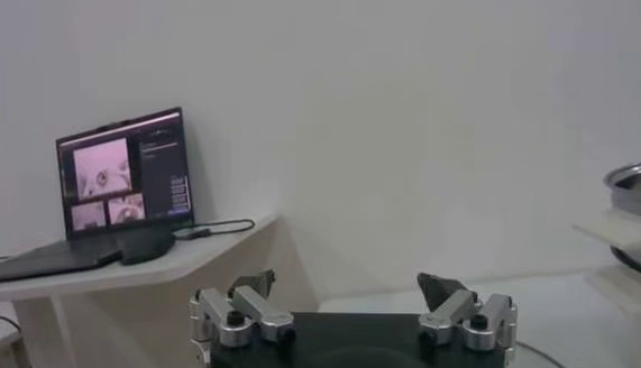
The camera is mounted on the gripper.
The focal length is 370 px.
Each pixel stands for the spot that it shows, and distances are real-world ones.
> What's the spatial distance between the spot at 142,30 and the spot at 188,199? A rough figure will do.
about 41 centimeters
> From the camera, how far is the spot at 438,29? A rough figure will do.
about 68 centimeters
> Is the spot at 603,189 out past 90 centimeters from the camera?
nope
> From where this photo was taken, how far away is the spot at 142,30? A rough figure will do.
about 88 centimeters
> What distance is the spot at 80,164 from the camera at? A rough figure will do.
about 93 centimeters
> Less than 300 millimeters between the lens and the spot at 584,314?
nope
